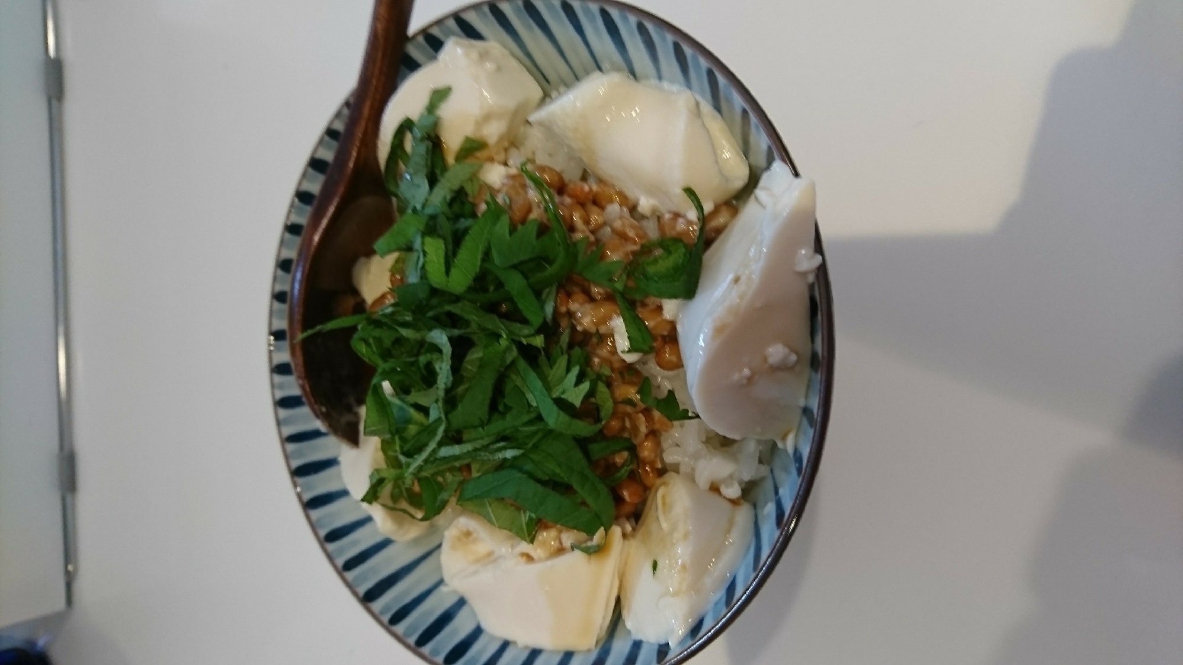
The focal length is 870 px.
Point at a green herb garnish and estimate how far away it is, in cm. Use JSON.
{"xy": [492, 350], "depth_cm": 20.1}
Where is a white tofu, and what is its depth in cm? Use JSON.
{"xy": [754, 314], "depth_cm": 17.1}
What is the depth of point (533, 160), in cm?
21.5
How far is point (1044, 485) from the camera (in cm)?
19.5
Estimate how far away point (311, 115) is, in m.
0.268
